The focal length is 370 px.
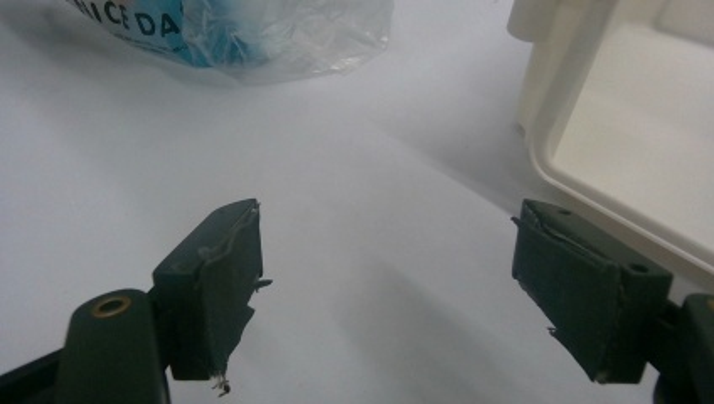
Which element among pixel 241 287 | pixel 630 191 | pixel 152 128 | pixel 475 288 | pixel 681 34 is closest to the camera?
pixel 241 287

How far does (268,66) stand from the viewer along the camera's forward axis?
8.84 inches

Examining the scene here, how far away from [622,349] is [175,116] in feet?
0.711

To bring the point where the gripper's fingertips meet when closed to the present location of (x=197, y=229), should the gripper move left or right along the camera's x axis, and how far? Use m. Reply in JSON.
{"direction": "left", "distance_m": 0.044}

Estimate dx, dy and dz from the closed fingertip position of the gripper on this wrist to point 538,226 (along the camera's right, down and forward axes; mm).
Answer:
(33, -1, -28)

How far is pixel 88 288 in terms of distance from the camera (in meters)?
0.143

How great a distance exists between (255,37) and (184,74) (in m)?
0.054

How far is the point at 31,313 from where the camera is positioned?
137mm

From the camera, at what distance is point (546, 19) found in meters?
0.125

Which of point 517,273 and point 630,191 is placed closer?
point 517,273

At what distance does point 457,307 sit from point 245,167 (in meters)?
0.116

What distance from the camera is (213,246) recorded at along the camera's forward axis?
0.239 ft

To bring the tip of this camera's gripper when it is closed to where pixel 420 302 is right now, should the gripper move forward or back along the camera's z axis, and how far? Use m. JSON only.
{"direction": "forward", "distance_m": 0.023}

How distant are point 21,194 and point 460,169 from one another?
0.209 metres

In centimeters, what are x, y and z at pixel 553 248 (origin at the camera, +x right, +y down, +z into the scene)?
(4.2, 1.0, 7.9)

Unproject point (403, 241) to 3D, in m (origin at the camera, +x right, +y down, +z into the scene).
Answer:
(0.019, 0.017, 0.151)

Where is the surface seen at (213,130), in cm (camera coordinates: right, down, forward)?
(-7.7, -3.8, 19.6)

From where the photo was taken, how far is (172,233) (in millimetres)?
158

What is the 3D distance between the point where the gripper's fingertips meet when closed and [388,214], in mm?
48

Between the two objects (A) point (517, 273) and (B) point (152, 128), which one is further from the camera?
(B) point (152, 128)

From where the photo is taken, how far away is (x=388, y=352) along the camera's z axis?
126 mm

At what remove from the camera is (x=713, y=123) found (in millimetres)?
187

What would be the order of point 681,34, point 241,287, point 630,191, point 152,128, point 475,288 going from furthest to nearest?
point 681,34 > point 152,128 > point 630,191 > point 475,288 > point 241,287

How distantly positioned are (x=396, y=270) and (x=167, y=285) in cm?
9.4

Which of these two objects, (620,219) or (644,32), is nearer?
(620,219)

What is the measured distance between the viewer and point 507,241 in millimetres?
150

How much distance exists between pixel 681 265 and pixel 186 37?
0.267 m
